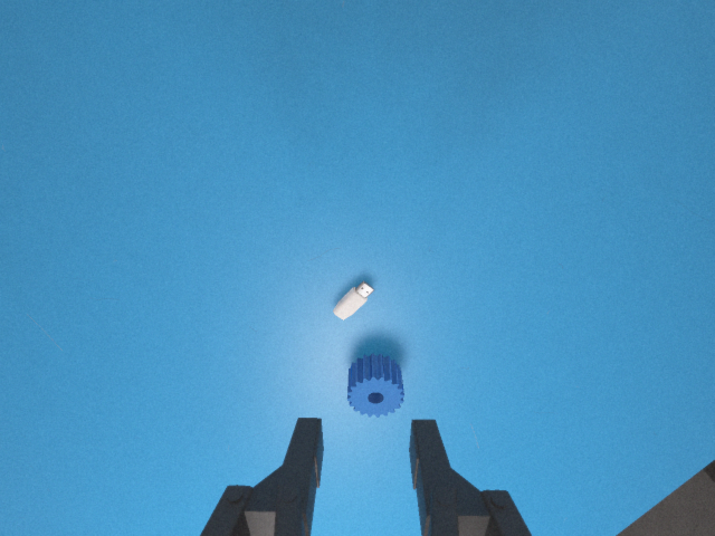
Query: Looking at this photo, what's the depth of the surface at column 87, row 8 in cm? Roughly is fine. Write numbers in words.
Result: fourteen centimetres
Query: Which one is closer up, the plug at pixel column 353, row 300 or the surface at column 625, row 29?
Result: the surface at column 625, row 29
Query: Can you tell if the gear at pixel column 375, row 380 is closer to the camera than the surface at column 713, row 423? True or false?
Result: true
